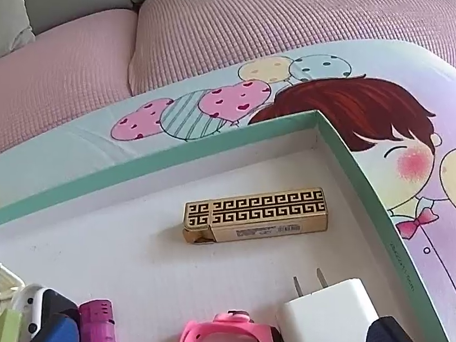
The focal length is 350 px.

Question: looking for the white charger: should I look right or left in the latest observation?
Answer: Right.

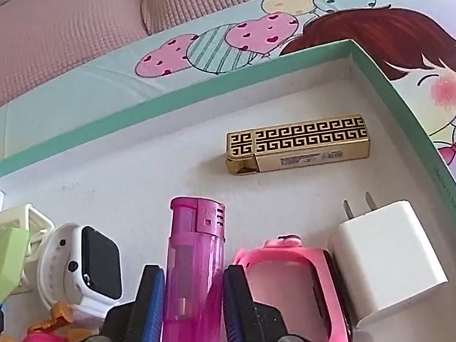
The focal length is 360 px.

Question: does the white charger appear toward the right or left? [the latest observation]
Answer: Right.

